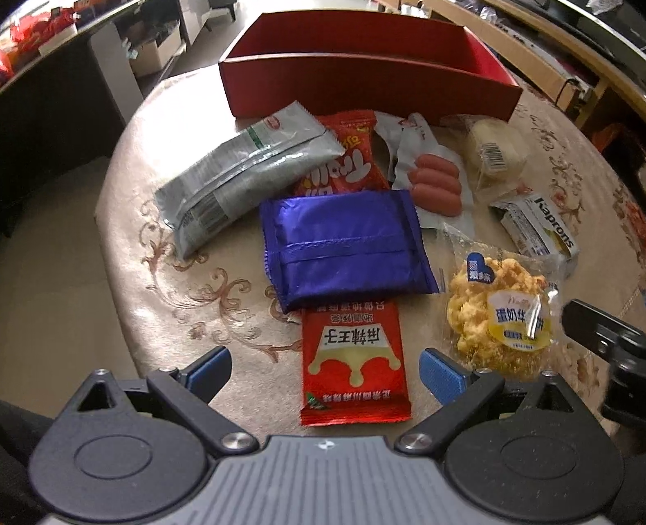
Is distance camera to the red sachet seen at (354,364) smaller than 25 cm? -> yes
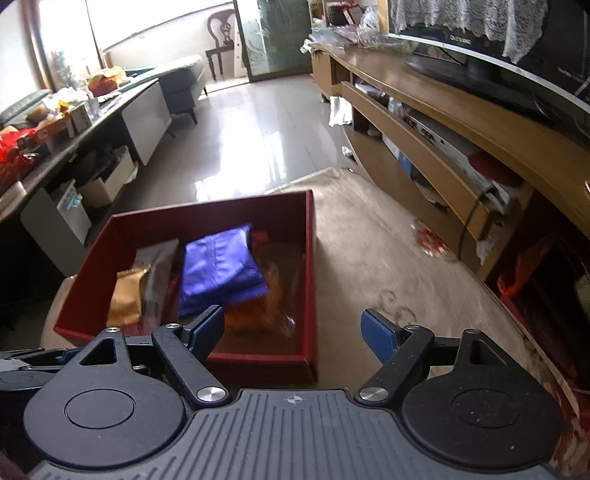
Is distance camera to the long wooden TV cabinet seen at (443,111) smaller than 60 cm? -> yes
